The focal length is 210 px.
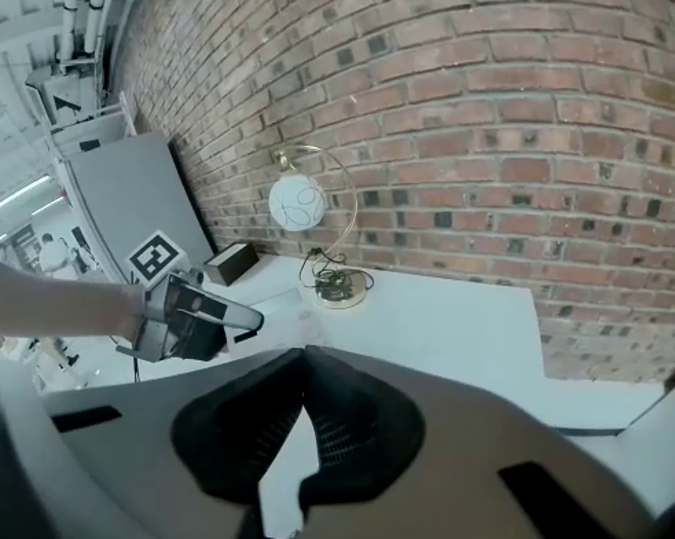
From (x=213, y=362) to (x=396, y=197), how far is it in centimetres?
64.7

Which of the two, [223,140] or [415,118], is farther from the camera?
[223,140]

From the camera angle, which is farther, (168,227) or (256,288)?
(168,227)

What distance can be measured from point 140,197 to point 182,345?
39.03 inches

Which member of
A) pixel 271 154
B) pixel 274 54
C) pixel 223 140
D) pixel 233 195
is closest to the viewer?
pixel 274 54

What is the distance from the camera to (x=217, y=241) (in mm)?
1152

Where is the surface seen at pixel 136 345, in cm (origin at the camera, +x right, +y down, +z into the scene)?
(-23.5, 10.1, 17.8)

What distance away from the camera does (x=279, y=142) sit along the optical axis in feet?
1.834

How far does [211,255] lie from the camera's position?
1.113m

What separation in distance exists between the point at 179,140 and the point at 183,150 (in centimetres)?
6.2

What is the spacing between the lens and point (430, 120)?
0.362 meters

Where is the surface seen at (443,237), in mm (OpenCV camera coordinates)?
(273, -78, 510)

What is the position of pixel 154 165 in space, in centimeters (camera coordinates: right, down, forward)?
(-91.7, -51.1, 72.6)

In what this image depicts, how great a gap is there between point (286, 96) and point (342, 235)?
0.457 m

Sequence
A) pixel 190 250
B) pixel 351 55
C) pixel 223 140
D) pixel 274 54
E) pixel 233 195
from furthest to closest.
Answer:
pixel 190 250
pixel 233 195
pixel 223 140
pixel 274 54
pixel 351 55

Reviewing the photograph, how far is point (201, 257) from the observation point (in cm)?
105.8

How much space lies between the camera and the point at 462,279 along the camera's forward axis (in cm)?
54.8

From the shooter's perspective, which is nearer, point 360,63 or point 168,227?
point 360,63

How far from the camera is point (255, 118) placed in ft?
1.772

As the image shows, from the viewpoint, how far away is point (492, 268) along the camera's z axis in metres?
0.488

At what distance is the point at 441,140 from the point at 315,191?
0.299 metres

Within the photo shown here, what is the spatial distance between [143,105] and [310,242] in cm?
151.8

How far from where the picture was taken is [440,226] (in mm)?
497
